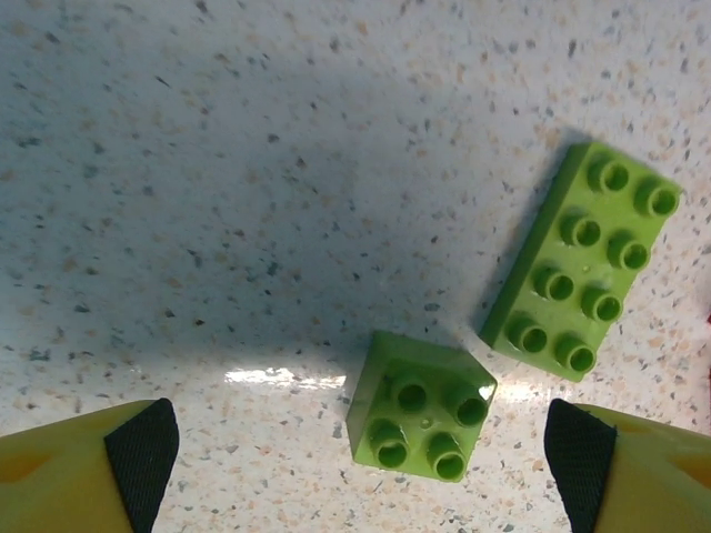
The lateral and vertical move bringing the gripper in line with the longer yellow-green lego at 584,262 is 6.3 cm to the right and 1.8 cm up.
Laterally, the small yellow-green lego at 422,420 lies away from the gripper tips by 1.6 cm to the right.
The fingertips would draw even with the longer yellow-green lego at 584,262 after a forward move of 4.2 cm.
